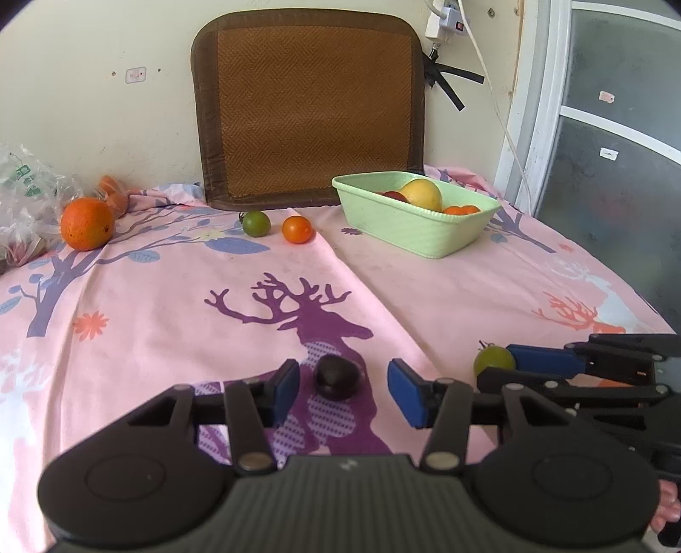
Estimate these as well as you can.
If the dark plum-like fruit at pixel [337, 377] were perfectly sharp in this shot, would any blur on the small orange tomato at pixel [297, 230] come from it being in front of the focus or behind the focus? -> behind the focus
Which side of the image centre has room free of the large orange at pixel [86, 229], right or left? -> right
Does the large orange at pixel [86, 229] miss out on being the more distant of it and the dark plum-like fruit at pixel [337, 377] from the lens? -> no
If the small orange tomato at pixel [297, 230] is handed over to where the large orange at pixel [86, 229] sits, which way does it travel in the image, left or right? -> left
